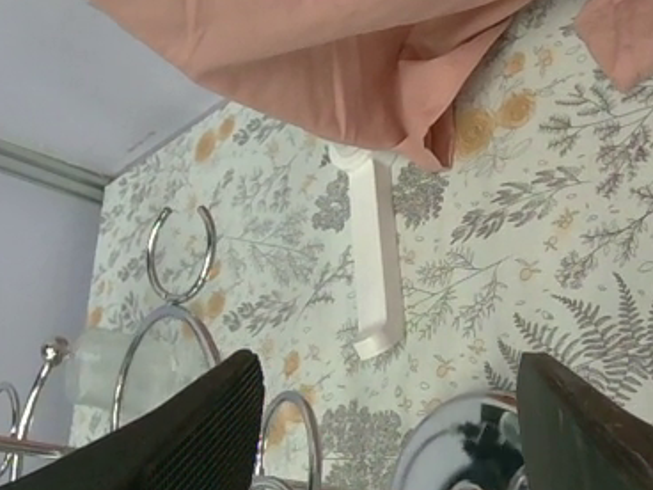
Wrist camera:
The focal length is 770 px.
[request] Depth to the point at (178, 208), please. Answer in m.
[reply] 0.871 m
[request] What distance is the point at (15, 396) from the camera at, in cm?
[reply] 90.5 cm
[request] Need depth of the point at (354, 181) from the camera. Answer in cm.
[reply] 61.9 cm
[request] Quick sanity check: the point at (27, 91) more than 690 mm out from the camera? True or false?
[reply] true
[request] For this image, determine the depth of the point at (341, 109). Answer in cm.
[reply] 55.0 cm
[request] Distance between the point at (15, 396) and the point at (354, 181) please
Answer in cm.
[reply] 52.4 cm
